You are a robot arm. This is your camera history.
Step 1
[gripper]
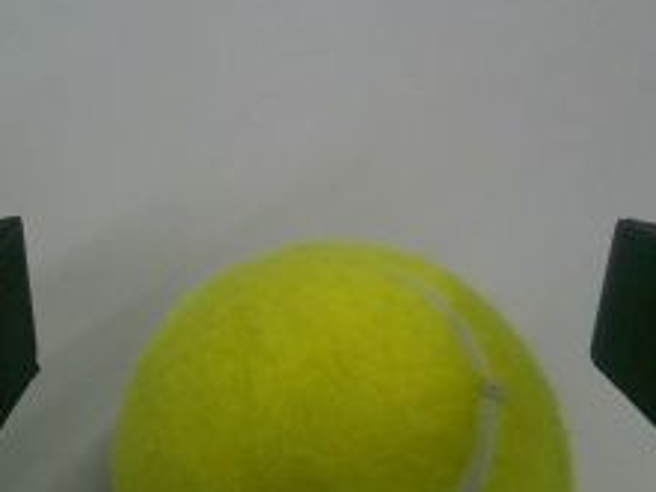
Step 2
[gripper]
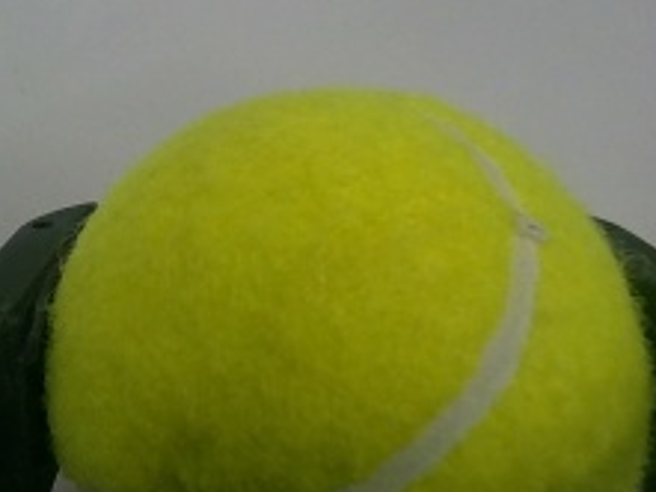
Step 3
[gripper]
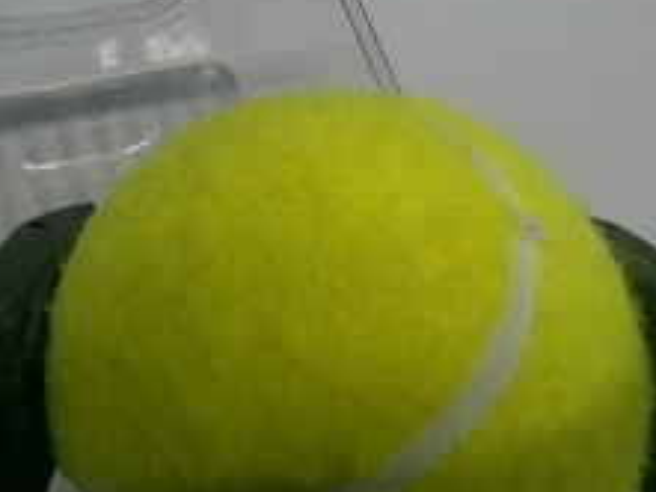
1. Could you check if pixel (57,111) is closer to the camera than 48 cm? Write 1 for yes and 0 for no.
1
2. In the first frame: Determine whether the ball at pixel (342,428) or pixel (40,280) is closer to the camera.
The ball at pixel (342,428)
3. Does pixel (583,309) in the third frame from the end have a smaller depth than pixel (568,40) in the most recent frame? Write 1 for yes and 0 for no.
1
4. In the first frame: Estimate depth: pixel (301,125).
16.9 cm
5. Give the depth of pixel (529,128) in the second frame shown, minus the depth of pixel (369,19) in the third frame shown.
-4.4 cm
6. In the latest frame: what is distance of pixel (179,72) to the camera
20.9 cm
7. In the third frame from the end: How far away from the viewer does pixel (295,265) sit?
8.6 cm
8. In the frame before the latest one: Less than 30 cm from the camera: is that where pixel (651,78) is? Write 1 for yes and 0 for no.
1
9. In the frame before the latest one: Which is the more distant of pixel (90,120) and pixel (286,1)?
Pixel (286,1)
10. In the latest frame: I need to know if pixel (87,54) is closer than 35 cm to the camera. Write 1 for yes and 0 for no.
1
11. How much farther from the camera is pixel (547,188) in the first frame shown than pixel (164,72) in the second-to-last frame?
2.7 cm
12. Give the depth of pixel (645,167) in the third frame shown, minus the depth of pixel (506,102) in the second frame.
5.8 cm
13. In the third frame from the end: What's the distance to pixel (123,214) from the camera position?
14.3 cm
